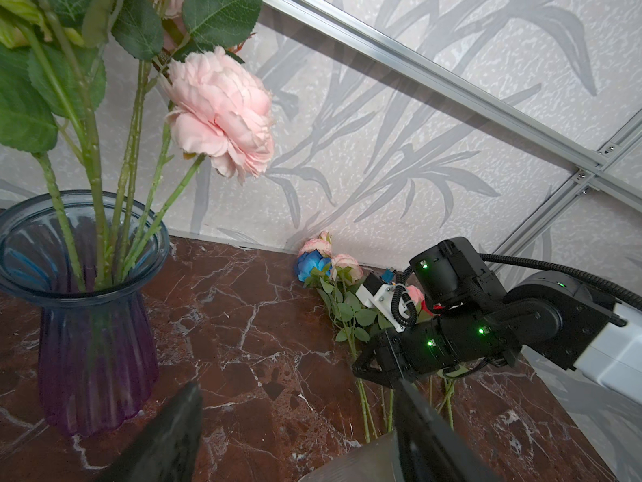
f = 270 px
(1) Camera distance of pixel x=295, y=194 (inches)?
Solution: It's 21.9 in away.
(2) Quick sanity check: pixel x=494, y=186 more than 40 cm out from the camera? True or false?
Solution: true
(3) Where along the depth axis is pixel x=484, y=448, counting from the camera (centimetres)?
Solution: It's about 47.1 cm away.
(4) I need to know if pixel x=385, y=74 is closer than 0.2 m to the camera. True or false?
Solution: false
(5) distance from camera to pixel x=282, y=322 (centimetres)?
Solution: 46.5 cm.
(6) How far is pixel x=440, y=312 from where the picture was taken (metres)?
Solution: Estimated at 0.360 m.
